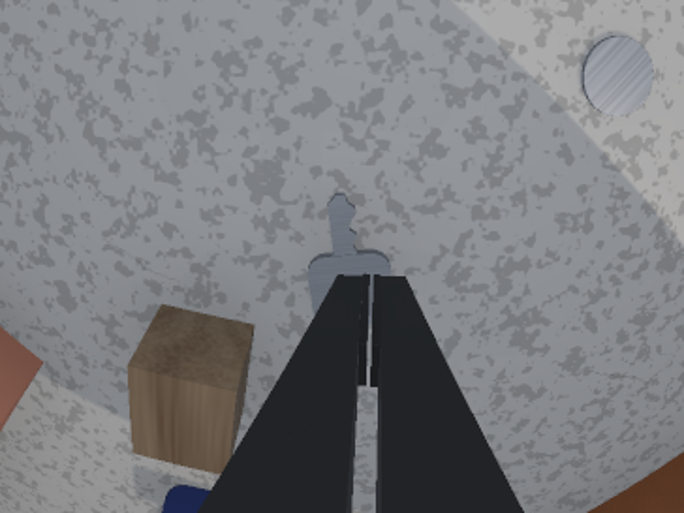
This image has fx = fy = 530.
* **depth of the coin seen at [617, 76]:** 13.9 cm.
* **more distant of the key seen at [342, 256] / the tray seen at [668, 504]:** The tray.
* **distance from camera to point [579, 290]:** 17.7 cm.
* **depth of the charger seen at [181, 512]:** 21.4 cm.
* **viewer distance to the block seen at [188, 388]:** 15.3 cm.
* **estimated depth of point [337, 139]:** 15.3 cm.
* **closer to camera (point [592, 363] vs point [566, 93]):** Point [566, 93].
